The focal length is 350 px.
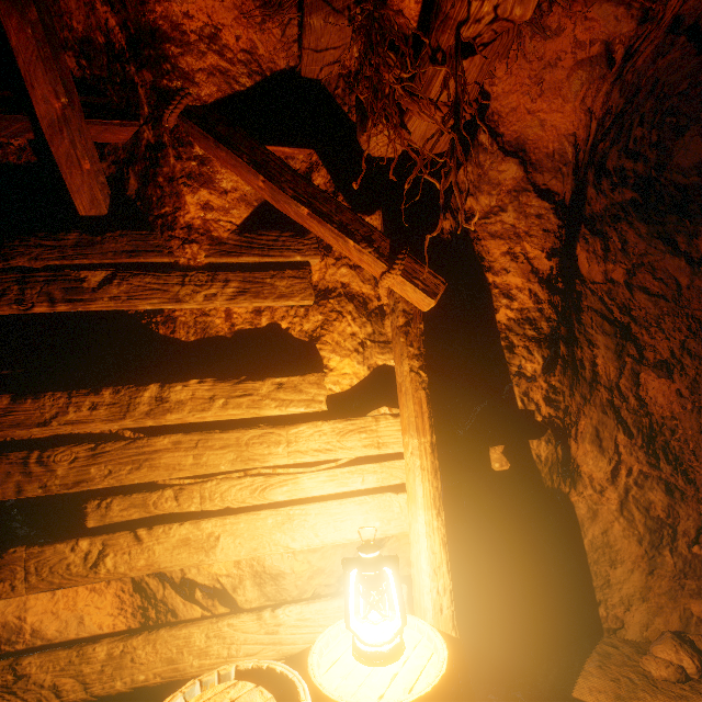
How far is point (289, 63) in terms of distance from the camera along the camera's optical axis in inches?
84.7

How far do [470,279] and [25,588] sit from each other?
10.7 feet

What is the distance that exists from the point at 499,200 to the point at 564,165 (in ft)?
1.56

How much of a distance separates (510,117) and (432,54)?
1092 mm

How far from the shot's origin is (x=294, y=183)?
1994 mm

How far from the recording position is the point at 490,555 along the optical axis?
2.71m

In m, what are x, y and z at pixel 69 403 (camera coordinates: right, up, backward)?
(-1.58, -0.29, -1.97)

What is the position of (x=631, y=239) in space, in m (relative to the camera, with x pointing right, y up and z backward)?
(2.56, 1.02, -3.21)

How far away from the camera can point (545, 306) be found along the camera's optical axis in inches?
109

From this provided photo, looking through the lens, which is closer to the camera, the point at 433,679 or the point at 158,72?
the point at 433,679

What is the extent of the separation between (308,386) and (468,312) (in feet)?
4.42

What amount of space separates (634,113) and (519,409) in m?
2.65

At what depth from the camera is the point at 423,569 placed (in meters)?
1.90

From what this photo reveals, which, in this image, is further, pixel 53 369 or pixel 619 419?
pixel 619 419

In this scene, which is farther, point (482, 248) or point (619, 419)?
point (619, 419)

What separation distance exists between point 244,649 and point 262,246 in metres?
2.36

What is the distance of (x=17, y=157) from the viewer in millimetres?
2273

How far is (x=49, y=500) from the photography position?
2271mm

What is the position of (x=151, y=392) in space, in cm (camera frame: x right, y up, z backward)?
(-116, -24, -205)

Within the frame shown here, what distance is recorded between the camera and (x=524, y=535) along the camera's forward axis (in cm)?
276

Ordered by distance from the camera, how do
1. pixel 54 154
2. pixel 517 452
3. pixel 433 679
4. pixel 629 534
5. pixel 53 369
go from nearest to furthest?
1. pixel 433 679
2. pixel 54 154
3. pixel 53 369
4. pixel 517 452
5. pixel 629 534

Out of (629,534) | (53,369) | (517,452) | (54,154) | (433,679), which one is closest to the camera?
(433,679)

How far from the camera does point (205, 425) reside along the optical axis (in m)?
2.28
